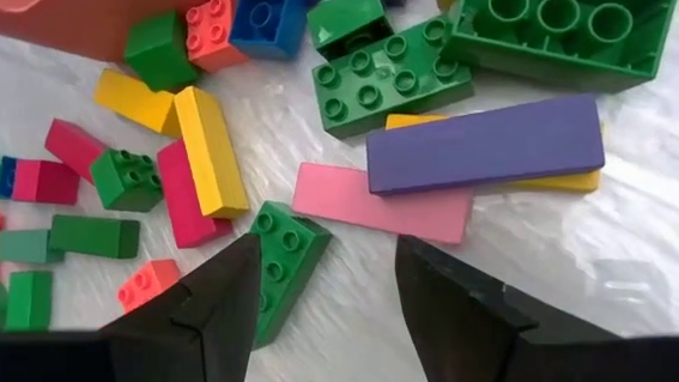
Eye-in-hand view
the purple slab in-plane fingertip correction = Right: 56 millimetres; up: 22 millimetres
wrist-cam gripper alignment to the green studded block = Left: 14 millimetres; down: 39 millimetres
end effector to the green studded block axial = 59 millimetres
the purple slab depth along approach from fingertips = 36 millimetres
